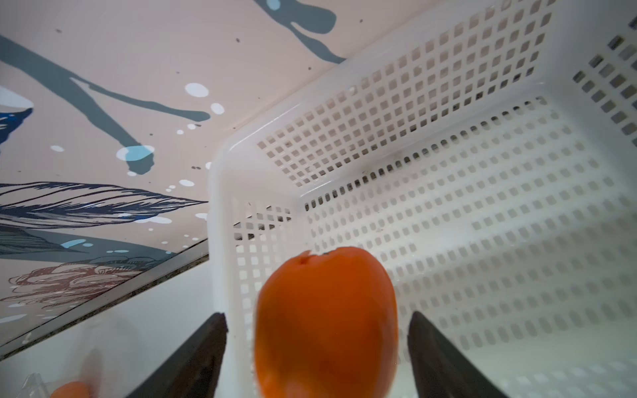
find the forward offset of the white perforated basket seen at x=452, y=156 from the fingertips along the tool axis 15.3cm.
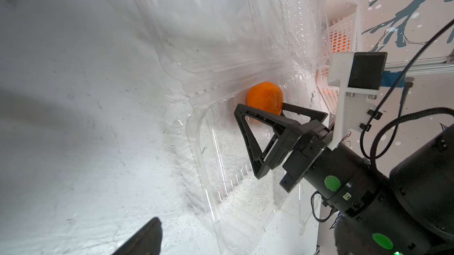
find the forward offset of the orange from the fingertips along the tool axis 17.3cm.
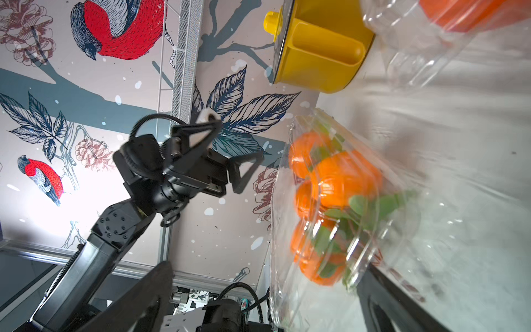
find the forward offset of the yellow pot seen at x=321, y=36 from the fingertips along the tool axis 19.7cm.
